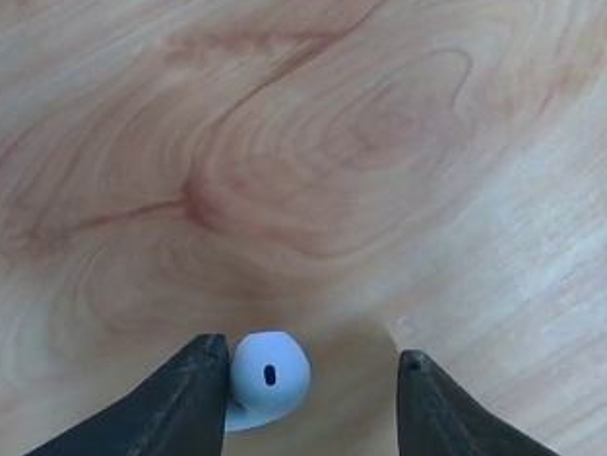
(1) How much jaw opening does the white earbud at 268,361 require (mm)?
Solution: Roughly 15 millimeters.
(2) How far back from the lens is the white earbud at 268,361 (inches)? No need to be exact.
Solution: Approximately 6 inches.
